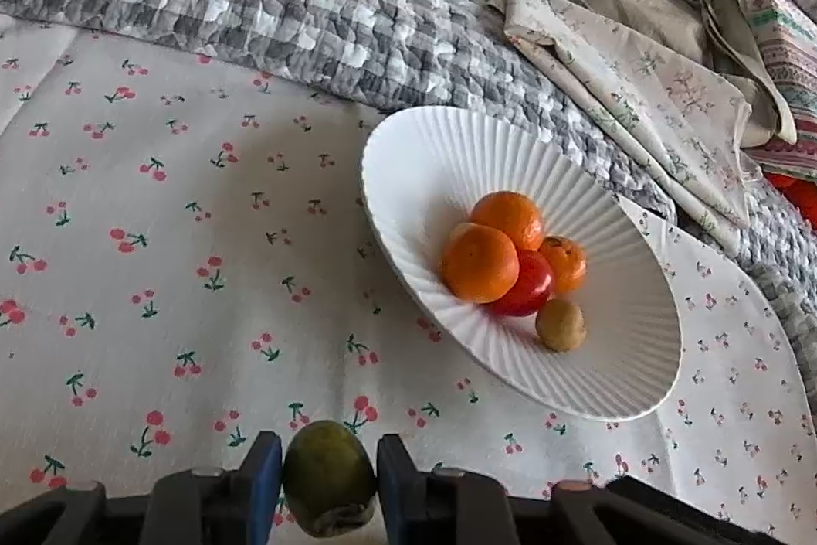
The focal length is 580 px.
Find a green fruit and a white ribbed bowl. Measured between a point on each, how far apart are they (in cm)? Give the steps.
Green fruit: pixel (327, 469), depth ≈ 13.4 cm
White ribbed bowl: pixel (429, 159), depth ≈ 32.4 cm
Difference in the image plane ≈ 13.9 cm
Depth difference = 32.4 − 13.4 = 19.0 cm
Total distance = √(difference in the image plane² + depth difference²) = √(13.9² + 19.0²) = 23.5 cm
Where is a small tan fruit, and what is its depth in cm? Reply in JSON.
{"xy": [558, 323], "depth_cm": 27.4}
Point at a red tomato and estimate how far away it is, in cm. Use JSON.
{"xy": [532, 288], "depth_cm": 28.1}
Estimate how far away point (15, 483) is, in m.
0.173
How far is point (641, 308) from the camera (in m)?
0.316
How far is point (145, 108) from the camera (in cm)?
30.1
